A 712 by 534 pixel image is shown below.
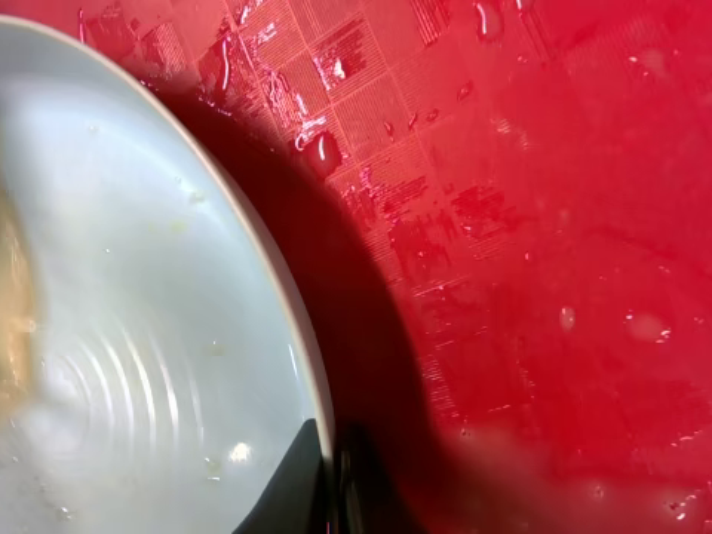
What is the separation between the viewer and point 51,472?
0.418 feet

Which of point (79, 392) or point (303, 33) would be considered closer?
point (303, 33)

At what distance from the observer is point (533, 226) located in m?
0.080

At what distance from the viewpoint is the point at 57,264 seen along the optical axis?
0.388 feet

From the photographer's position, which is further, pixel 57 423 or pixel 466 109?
pixel 57 423

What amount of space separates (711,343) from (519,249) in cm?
3.0

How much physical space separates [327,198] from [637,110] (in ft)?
0.173

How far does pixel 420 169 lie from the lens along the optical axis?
3.39 inches

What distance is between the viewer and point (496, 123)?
0.081m

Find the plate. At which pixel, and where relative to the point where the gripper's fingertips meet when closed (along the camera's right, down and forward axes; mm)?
[117,341], offset (-53, -16, 18)

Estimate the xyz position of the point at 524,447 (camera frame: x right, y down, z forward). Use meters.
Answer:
(0.029, 0.031, 0.085)

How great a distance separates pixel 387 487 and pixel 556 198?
0.168 feet

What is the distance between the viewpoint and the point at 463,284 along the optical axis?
0.086 metres

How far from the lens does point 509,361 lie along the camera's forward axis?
0.084 m

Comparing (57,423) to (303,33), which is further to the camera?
(57,423)

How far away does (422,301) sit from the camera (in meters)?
0.089

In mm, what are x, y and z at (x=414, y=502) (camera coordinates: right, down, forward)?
(11, 46, 94)

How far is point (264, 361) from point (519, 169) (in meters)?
0.061

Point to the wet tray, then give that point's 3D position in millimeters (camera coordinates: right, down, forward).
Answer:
[576, 223], at (35, -7, 78)
